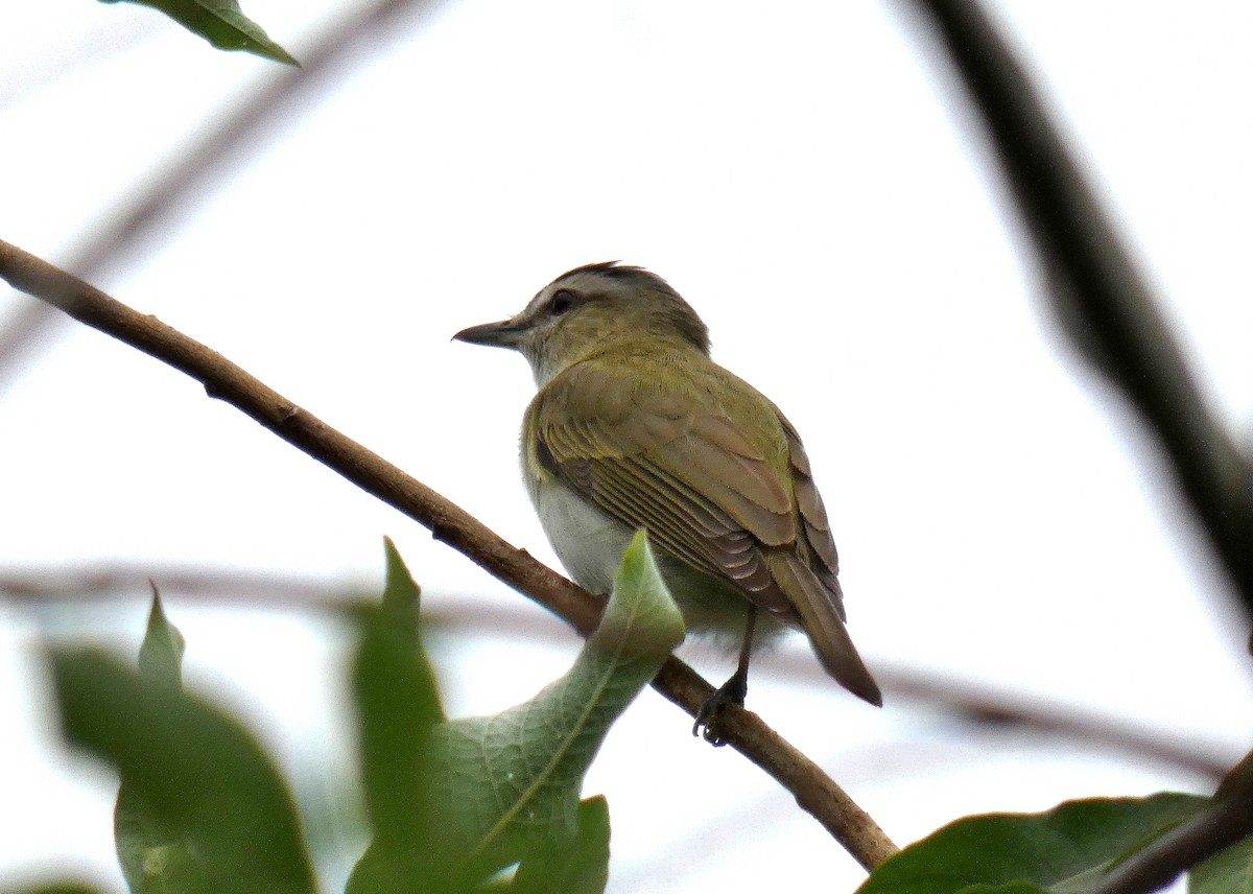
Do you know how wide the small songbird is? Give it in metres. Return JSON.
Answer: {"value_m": 0.05}
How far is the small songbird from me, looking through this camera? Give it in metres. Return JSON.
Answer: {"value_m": 0.36}
